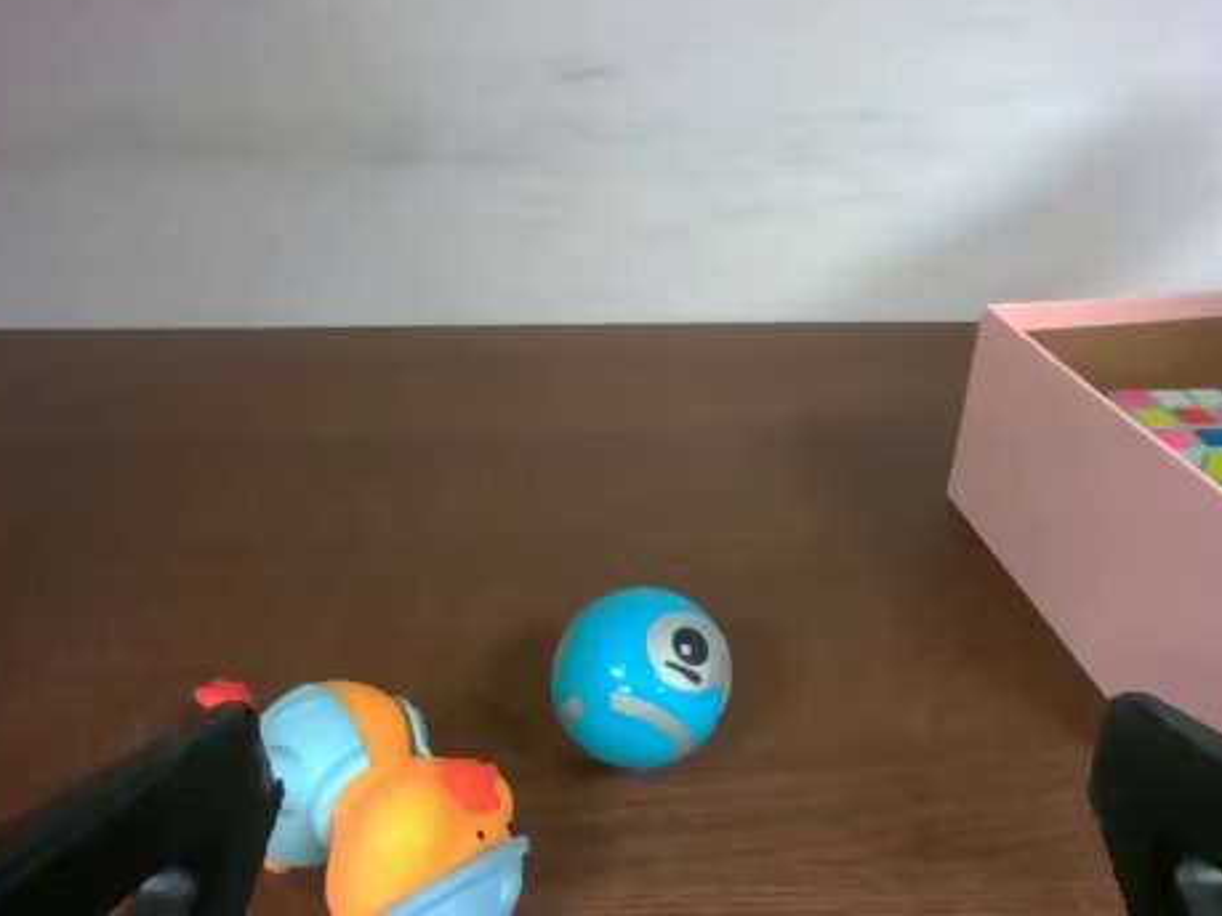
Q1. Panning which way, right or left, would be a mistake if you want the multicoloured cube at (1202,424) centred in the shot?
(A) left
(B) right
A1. (A)

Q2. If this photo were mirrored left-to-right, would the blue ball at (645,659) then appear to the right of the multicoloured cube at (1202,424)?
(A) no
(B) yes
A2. (B)

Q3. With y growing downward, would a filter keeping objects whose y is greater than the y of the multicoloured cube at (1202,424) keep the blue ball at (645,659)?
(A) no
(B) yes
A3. (B)

